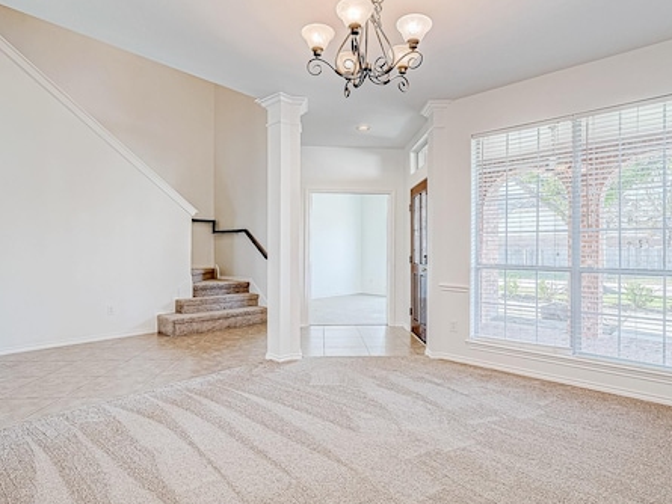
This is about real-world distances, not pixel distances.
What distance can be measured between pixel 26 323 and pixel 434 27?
16.4 feet

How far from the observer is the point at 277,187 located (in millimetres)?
4358

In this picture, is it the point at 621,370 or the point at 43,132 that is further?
the point at 43,132

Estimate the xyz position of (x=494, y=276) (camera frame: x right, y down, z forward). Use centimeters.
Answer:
(156, 24, 417)

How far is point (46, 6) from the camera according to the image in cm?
271

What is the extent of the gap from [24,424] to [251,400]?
1434mm

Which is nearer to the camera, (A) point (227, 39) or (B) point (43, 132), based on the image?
(A) point (227, 39)

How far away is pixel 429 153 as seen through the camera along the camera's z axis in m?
4.65

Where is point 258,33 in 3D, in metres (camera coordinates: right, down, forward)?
(-0.55, -1.56, 3.01)

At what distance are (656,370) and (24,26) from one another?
8.28 meters

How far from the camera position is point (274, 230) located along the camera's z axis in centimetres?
437

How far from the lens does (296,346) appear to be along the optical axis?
14.6ft

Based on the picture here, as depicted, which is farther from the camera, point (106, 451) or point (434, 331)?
point (434, 331)

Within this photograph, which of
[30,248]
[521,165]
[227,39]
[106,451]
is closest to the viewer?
[106,451]

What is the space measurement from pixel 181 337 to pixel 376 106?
146 inches

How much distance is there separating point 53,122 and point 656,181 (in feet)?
19.5

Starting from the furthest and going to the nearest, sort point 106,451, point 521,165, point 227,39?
point 521,165 > point 227,39 > point 106,451

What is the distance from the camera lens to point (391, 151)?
636cm

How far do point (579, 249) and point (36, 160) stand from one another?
5.60m

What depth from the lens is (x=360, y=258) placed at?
10.7 meters

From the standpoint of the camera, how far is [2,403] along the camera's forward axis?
3.12 m

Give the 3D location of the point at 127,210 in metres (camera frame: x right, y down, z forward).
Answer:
(-2.72, -0.55, 5.54)

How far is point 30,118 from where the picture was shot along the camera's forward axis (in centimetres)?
465
